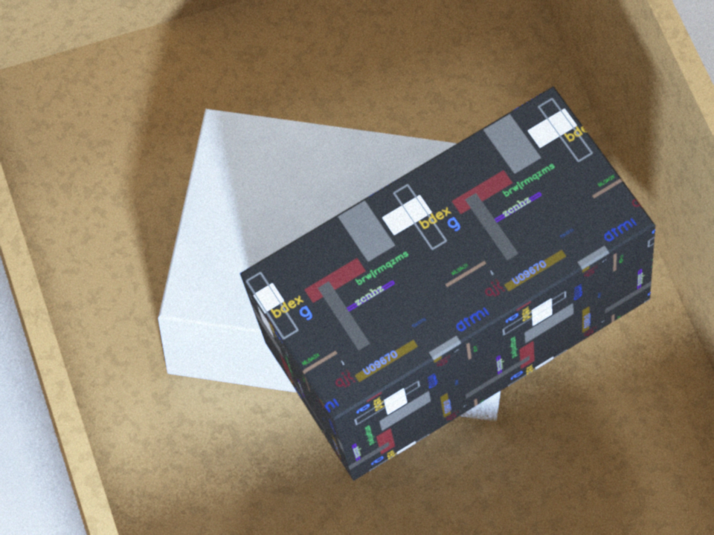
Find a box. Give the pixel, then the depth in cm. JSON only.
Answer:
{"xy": [454, 281], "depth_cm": 80.7}

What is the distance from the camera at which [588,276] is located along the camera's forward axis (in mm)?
815

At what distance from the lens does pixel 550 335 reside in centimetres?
84.6

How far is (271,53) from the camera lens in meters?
1.00

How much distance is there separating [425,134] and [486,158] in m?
0.15

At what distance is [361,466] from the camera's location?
2.788 feet

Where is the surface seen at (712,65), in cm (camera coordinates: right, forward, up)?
(15.0, 99.6, 8.5)

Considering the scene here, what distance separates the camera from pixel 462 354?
2.657 feet

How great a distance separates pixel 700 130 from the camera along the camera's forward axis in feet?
2.79

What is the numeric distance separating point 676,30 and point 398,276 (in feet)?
0.48

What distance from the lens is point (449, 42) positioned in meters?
1.00

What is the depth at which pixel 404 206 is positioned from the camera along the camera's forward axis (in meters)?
0.82

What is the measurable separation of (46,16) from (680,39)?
0.889 ft

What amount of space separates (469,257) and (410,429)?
7.4 centimetres

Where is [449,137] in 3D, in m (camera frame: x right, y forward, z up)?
(0.038, 0.976, 0.054)

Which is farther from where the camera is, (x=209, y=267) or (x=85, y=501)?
(x=209, y=267)

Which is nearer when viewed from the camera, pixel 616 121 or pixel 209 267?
pixel 209 267
